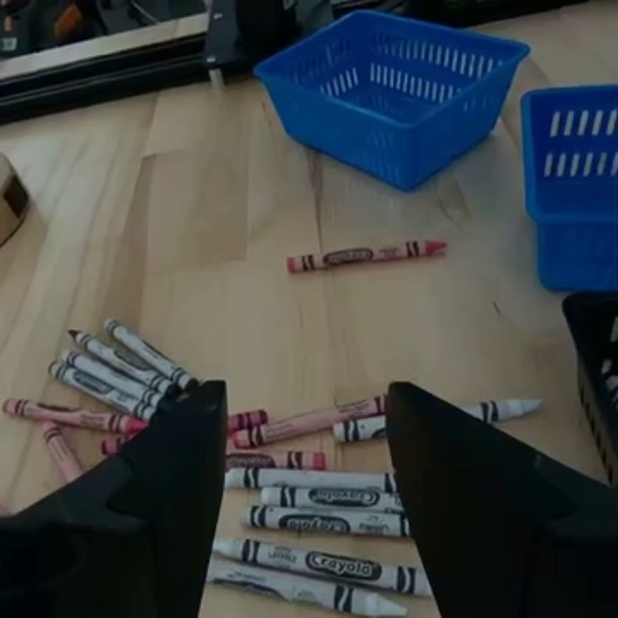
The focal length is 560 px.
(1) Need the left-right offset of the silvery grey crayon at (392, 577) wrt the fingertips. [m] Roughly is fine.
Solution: right 0.04 metres
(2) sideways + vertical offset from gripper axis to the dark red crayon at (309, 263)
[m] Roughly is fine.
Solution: right 0.02 metres, down 0.03 metres
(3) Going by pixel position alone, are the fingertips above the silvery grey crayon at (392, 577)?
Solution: yes
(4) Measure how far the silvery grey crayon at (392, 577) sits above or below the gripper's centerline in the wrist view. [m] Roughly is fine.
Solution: down 0.11 metres
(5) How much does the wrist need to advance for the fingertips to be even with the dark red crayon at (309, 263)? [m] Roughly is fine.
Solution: 0.23 metres
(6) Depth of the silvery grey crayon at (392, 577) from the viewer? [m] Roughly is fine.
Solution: 0.21 metres
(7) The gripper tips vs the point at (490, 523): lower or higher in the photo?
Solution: higher
